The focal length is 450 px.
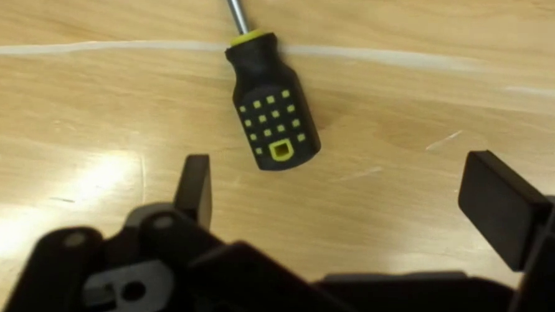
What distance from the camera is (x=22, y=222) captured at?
10.11 inches

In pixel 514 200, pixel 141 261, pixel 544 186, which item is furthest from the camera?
pixel 544 186

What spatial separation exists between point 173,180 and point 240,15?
0.09 metres

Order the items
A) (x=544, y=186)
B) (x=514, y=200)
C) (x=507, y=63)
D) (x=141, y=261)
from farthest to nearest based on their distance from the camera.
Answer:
(x=544, y=186) → (x=507, y=63) → (x=514, y=200) → (x=141, y=261)

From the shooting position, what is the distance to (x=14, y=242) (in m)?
0.26

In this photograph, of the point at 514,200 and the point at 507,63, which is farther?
the point at 507,63

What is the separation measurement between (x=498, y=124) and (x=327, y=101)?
81 mm

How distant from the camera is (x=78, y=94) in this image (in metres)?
0.22

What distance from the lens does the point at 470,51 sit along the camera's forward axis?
20.2 centimetres

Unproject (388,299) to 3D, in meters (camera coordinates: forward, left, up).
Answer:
(0.091, -0.022, -0.028)

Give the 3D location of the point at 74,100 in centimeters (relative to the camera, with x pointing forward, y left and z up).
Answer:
(22.4, 10.0, 2.7)

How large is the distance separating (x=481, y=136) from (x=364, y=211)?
0.222 ft

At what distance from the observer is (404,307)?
0.09 metres

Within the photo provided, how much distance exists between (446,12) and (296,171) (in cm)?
10.1

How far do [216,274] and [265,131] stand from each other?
108 mm

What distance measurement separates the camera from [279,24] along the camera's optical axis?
0.665 feet

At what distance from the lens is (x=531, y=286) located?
0.282 ft

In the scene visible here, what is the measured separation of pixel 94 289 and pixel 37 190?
173 millimetres

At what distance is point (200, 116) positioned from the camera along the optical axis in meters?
0.22

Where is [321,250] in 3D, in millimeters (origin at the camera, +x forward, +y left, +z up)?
(251, -24, -52)

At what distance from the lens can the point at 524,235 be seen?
4.98 inches

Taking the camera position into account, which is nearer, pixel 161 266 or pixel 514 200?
pixel 161 266
